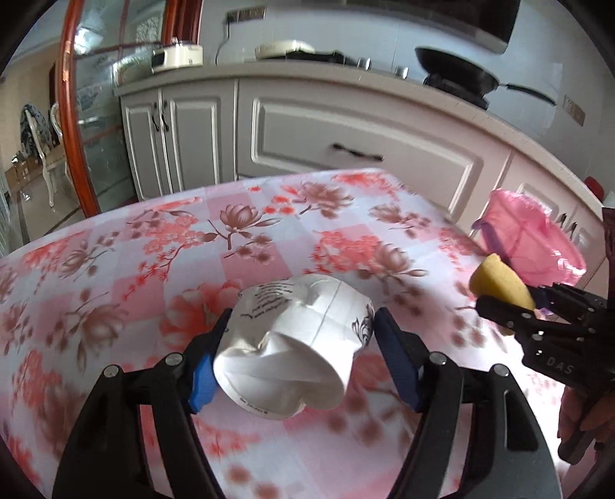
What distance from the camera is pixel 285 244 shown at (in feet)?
0.78

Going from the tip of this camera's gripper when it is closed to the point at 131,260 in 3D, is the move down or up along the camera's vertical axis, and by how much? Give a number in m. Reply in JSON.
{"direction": "up", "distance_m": 0.027}

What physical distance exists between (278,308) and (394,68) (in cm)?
112.4

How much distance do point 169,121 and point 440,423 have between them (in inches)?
39.22

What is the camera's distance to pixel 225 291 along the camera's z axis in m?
0.18

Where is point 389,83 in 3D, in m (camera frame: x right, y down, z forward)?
(0.176, -0.357, 0.383)

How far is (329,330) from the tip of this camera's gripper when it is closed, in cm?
5.1

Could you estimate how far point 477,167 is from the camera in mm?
429

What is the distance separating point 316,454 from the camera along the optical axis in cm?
10.2

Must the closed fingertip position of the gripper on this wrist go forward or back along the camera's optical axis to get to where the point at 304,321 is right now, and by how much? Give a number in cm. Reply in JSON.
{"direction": "back", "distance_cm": 5.2}

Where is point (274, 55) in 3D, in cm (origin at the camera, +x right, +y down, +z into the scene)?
(-11.8, -72.3, 63.9)

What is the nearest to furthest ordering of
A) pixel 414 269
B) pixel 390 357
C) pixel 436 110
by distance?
pixel 390 357
pixel 414 269
pixel 436 110

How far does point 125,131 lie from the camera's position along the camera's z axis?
0.80 meters

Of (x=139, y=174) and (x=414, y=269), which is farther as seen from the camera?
(x=139, y=174)

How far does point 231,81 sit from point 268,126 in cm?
18.8

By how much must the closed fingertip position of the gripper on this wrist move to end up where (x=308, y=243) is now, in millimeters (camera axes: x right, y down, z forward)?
(3, -44, 111)

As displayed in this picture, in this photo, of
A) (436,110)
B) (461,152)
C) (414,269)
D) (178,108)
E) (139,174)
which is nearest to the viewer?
(414,269)

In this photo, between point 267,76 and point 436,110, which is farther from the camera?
point 267,76

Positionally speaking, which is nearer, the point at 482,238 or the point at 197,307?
the point at 197,307

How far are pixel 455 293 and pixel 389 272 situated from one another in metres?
0.08

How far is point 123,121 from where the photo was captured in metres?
0.76

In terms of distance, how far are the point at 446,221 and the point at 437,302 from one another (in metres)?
0.18

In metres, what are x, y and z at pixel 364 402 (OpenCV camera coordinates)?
(0.039, 0.099, 0.130)

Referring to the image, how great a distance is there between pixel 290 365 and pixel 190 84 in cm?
84.6

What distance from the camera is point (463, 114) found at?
35.4cm

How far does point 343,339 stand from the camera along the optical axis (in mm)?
81

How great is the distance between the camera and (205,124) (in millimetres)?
644
